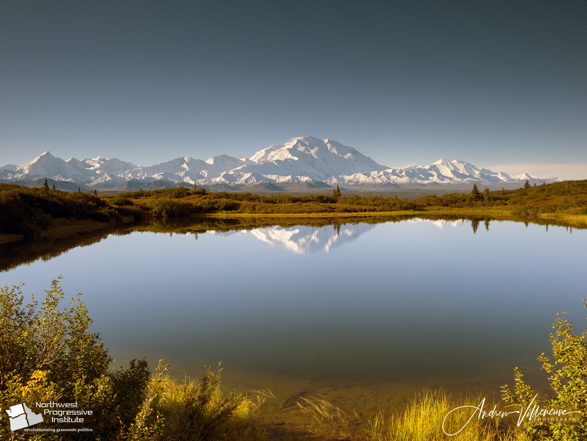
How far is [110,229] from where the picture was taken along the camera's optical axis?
169ft

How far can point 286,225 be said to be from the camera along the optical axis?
57.5 m

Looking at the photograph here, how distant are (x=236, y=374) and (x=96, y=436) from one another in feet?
14.2

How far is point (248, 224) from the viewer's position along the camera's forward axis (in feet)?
203

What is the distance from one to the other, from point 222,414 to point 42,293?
1443 cm

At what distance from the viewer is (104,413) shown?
390 centimetres

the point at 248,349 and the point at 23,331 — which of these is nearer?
the point at 23,331

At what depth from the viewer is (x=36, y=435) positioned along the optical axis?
3.16 meters

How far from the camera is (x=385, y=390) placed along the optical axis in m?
7.14

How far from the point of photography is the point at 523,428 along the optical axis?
17.8 ft

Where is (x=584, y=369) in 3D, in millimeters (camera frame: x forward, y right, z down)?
(4008, 3629, 1850)

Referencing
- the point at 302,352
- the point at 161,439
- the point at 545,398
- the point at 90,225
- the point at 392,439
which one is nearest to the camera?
the point at 161,439

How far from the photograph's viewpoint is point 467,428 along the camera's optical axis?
5.45m

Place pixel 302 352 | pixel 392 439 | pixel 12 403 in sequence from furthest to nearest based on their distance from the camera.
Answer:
pixel 302 352 → pixel 392 439 → pixel 12 403

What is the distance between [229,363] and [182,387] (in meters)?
2.12

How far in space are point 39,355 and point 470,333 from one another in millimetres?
11041

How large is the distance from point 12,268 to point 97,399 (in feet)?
74.5

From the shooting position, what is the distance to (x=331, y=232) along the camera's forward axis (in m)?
44.8

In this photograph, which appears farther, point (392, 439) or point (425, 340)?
point (425, 340)

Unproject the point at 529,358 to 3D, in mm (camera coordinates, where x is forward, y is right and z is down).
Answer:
(8445, 6196, 3613)

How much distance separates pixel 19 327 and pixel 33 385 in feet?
6.41

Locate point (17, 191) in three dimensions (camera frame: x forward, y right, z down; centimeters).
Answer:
(4156, -3565, -378)

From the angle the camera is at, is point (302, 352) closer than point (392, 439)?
No
